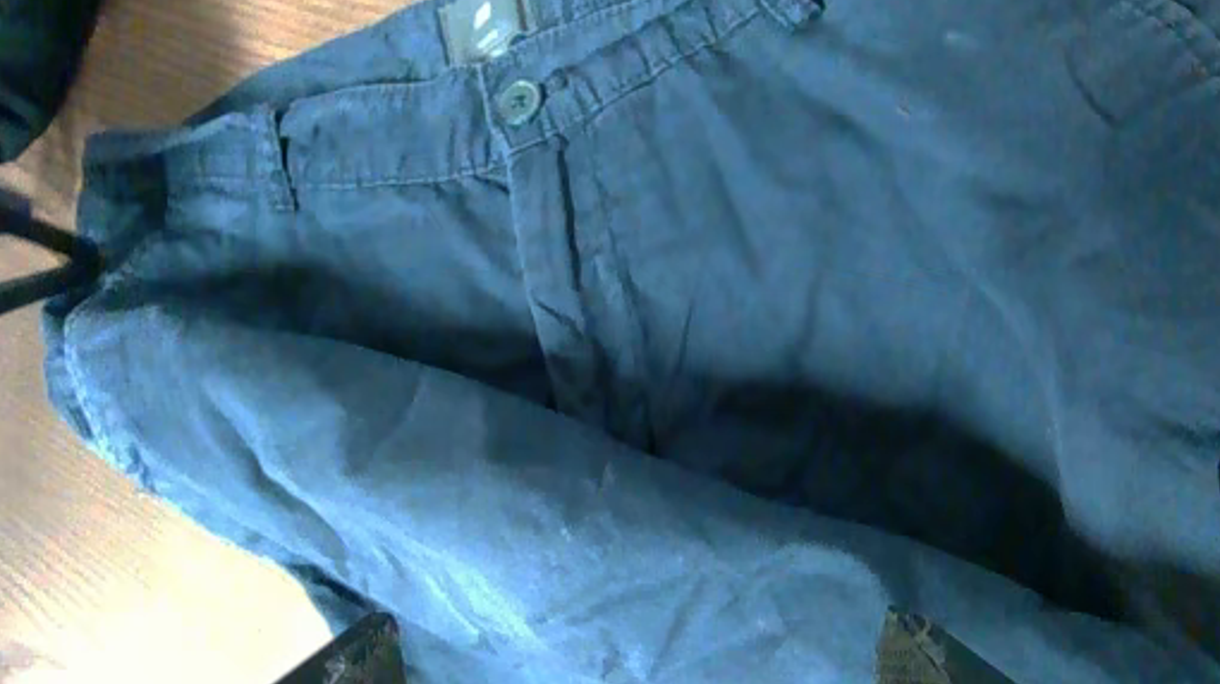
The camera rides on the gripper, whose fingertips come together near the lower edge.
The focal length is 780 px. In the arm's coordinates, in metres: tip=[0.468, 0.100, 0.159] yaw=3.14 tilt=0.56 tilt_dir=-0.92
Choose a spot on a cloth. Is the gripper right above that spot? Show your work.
Cloth: at (680, 336)
Spot straight below the gripper: (786, 531)
Offset right in the picture ≈ -0.047 m
Offset up in the picture ≈ 0.054 m
Picture right, in the arm's axes = (cos(yaw), sin(yaw)) = (cos(3.14), sin(3.14)) = (-1.000, 0.002)
Picture up, in the arm's axes = (-sin(yaw), cos(yaw)) = (-0.002, -1.000)
Move = offset right * picture right + offset up * picture up = -0.047 * (-1.000, 0.002) + 0.054 * (-0.002, -1.000) = (0.047, -0.054) m
Goal = tip + move = (0.468, 0.100) + (0.047, -0.054) = (0.515, 0.046) m
Length of the move = sqrt(0.047^2 + (-0.054)^2) = 0.072 m
Lined up (within 0.02 m)? 0.072 >= 0.02, so no
